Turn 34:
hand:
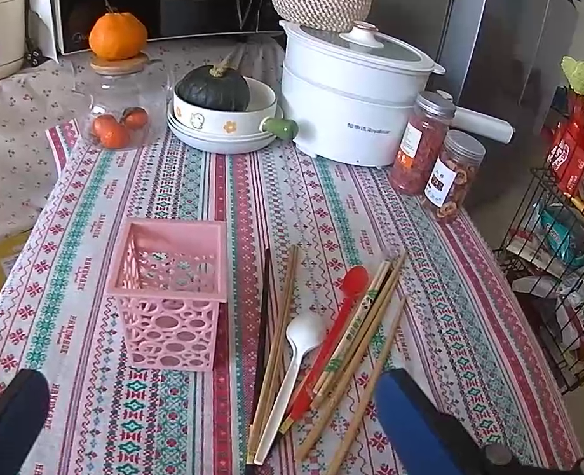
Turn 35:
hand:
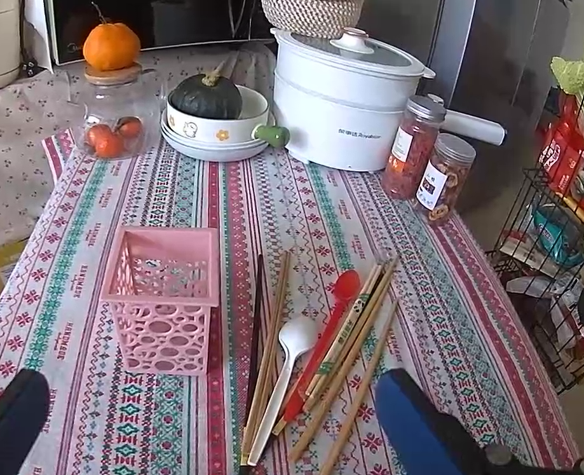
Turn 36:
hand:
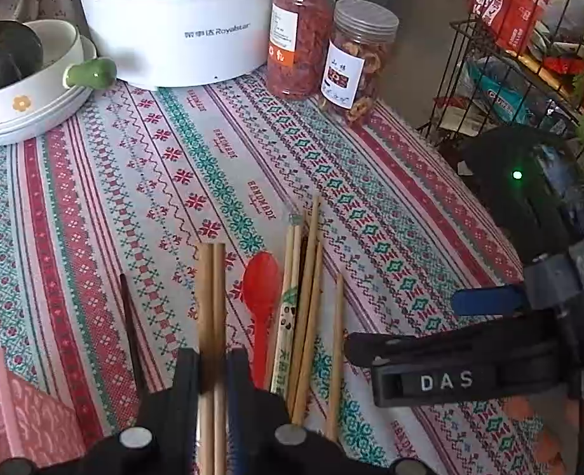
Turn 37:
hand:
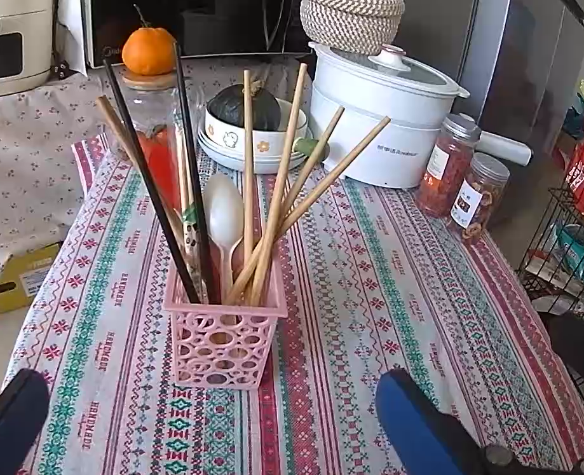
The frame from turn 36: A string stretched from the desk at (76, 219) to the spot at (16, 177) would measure 87 millimetres.
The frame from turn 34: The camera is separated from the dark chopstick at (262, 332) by 331 millimetres.
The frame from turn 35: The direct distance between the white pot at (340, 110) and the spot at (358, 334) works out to 299 millimetres.
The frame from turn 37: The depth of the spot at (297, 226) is 478 millimetres.
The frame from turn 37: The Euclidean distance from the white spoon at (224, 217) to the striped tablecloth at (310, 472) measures 194 millimetres.
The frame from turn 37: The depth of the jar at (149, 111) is 490 millimetres.
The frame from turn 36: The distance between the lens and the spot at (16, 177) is 282 millimetres.
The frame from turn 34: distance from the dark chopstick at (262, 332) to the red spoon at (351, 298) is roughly 99 millimetres
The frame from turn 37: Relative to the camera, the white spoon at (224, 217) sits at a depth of 267 millimetres.
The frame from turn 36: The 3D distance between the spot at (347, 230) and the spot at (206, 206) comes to 111 millimetres.
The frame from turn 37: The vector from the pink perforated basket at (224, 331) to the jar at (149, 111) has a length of 371 millimetres.
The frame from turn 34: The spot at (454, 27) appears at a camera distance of 616 millimetres.
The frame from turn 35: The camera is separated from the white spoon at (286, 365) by 316 millimetres.
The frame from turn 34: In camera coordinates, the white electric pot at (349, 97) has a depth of 494 millimetres.
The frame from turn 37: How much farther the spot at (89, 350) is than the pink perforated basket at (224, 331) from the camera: 40 millimetres.
